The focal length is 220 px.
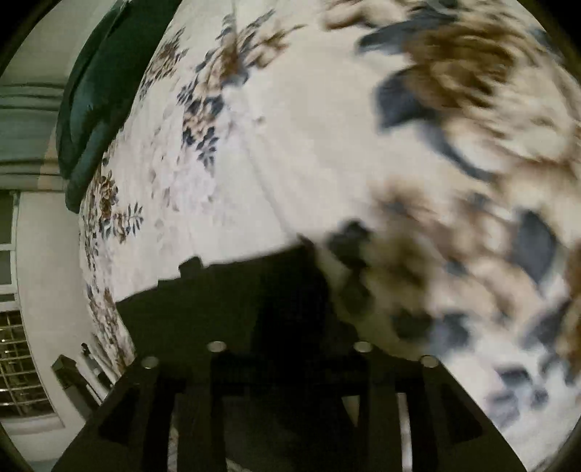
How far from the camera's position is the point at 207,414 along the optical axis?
46mm

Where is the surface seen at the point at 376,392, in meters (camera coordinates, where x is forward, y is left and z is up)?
(0.054, -0.027, -0.045)

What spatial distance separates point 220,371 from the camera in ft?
0.233

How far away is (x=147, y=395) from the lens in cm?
4.8

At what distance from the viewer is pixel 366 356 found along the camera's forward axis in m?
0.075

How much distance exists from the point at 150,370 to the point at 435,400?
0.317ft

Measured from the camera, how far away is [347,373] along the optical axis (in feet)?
0.230

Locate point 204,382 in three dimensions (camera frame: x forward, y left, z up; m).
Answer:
(0.059, 0.027, -0.045)

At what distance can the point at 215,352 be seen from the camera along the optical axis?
0.077 meters

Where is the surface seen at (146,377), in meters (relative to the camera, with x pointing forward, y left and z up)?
(0.055, 0.049, -0.045)

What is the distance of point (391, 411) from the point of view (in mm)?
46

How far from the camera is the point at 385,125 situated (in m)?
0.125

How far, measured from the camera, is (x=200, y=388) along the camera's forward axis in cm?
5.6
